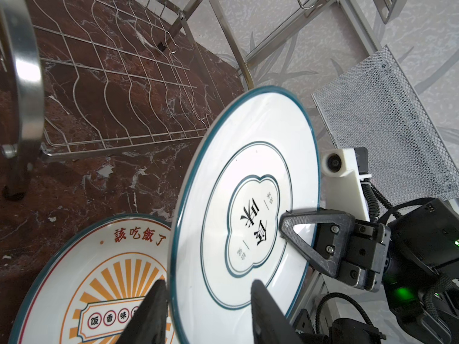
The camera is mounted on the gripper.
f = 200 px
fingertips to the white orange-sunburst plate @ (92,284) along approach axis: 8 centimetres
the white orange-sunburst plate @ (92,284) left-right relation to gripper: left
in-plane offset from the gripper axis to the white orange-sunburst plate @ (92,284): 12 centimetres left, then 10 centimetres down
